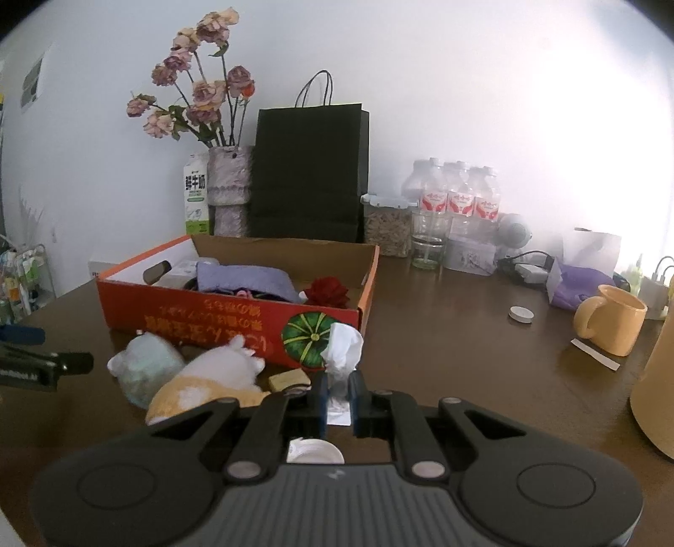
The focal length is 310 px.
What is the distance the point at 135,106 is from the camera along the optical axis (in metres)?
0.560

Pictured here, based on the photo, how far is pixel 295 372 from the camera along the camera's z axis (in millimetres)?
275

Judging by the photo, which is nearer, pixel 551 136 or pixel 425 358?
pixel 425 358

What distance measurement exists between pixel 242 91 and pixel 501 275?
687 millimetres

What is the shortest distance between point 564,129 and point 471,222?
0.370m

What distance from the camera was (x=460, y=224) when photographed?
25.42 inches

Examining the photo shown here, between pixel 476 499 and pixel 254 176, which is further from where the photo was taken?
pixel 254 176

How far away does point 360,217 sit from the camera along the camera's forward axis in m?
0.656

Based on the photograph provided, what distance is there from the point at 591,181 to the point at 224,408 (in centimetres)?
88.5

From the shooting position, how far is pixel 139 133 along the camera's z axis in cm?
80.4

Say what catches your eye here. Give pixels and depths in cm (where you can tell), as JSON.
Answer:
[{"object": "plush toy", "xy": [207, 383], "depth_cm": 18.3}, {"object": "yellow mug", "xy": [611, 318]}, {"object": "white tissue", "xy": [343, 349], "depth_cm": 14.1}, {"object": "box", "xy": [211, 320], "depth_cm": 28.8}, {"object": "purple pouch", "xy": [581, 284], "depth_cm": 43.9}, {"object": "small white lid", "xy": [521, 314], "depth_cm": 41.3}]

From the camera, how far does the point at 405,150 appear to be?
664 millimetres

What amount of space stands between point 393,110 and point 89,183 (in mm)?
1215

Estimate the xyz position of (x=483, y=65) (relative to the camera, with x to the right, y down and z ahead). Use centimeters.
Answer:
(34.5, -56.3, 52.0)

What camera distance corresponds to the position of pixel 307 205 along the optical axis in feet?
2.166

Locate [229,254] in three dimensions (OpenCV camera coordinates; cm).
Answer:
(-18.5, -8.3, 50.8)

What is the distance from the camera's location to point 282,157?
0.636 metres

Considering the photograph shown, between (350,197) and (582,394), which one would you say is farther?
(350,197)
